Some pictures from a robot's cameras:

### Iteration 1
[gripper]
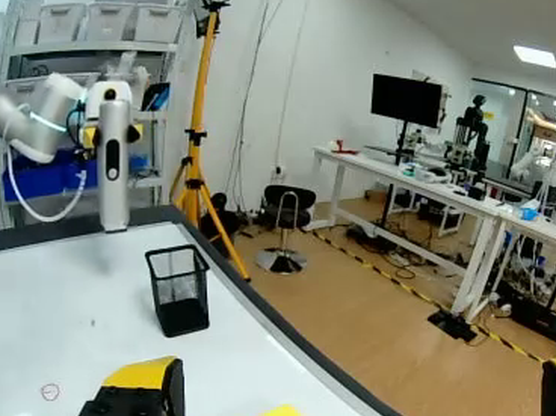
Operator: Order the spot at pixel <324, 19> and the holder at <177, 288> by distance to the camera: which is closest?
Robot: Going with the holder at <177, 288>.
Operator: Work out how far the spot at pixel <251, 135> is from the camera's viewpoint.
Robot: About 2.91 meters.
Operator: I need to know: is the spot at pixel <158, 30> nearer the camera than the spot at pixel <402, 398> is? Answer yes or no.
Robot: No.
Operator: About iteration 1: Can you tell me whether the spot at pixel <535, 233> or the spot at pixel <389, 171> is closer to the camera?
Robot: The spot at pixel <535, 233>, by the look of it.

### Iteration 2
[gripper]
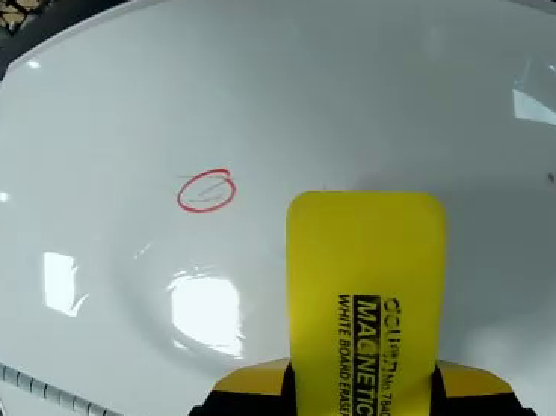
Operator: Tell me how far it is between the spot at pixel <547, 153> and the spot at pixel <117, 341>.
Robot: Around 0.28 meters.
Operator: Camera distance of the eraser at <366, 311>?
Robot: 0.09 meters.
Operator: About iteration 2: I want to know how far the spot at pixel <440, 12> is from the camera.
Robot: It's 0.15 meters away.
